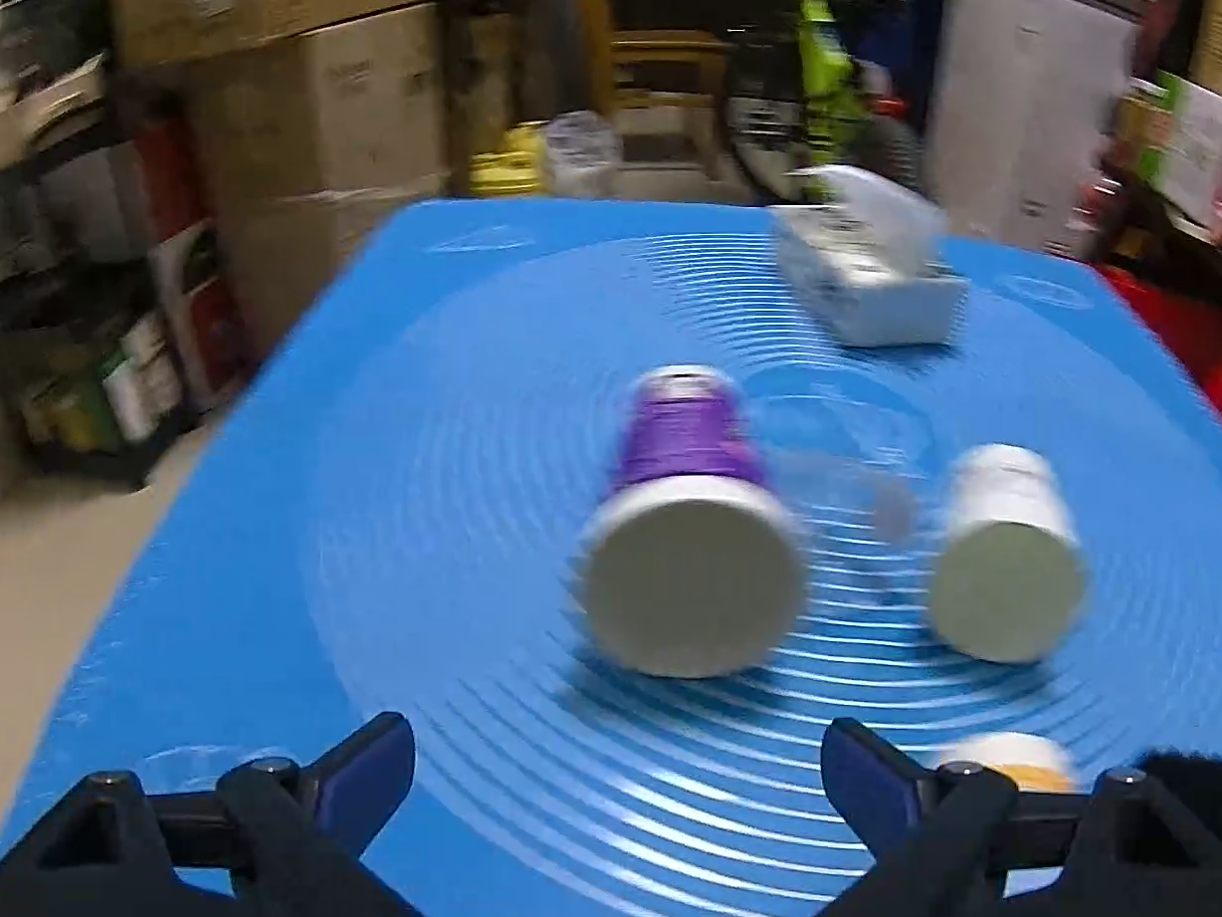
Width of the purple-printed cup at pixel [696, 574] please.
~65 millimetres

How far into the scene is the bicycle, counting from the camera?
~1128 millimetres

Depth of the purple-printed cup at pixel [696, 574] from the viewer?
~242 millimetres

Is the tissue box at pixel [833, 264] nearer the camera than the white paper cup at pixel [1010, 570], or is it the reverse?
The white paper cup

